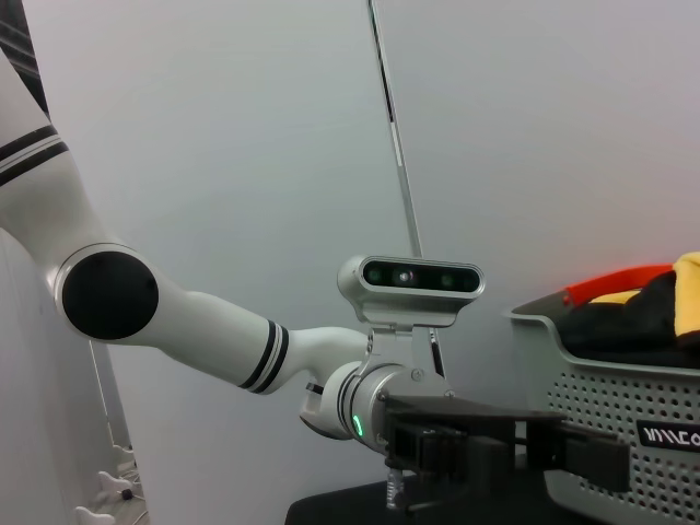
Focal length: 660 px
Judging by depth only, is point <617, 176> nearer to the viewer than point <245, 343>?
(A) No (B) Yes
(A)
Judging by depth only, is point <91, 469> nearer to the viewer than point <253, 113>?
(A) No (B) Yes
(A)
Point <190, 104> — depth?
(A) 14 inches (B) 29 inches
(B)
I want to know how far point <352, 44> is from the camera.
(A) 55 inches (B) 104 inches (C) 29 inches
(C)
